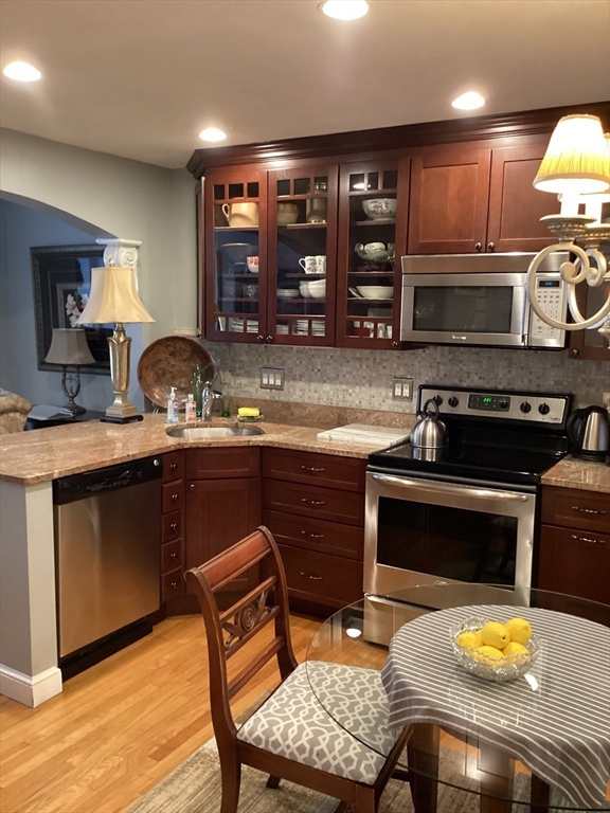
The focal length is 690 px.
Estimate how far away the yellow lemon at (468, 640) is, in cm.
151.9
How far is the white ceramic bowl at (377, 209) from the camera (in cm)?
330.5
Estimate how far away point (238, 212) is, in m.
3.699
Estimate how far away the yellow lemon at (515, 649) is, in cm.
149.0
